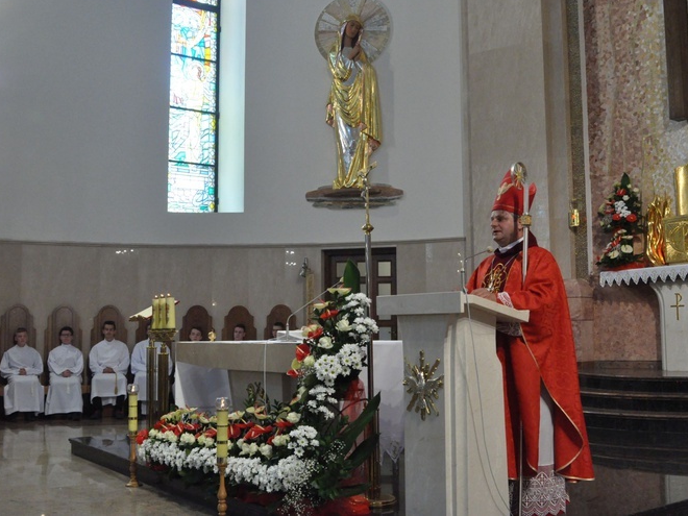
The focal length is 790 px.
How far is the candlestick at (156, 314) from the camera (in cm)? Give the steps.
Edges: (157, 295), (155, 329)
Real span: about 28.0 cm
Span in the image = sqrt((157 - 155)^2 + (329 - 295)^2) = 34 px
Distance from the camera = focal length * real span / span in the image = 790 * 28.0 / 34 = 650.6 cm
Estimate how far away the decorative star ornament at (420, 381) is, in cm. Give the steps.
Edges: (424, 352), (416, 414)
Real span: about 28.4 cm
Span in the image = sqrt((424 - 416)^2 + (414 - 352)^2) = 63 px
Distance from the camera = focal length * real span / span in the image = 790 * 28.4 / 63 = 356.1 cm
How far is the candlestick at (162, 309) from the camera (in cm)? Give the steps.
Edges: (162, 293), (162, 328)
Real span: about 28.2 cm
Span in the image = 328 - 293 = 35 px
Distance from the camera = focal length * real span / span in the image = 790 * 28.2 / 35 = 636.5 cm
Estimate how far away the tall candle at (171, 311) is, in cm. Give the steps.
Edges: (170, 295), (170, 329)
Real span: about 27.6 cm
Span in the image = 329 - 295 = 34 px
Distance from the camera = focal length * real span / span in the image = 790 * 27.6 / 34 = 641.3 cm
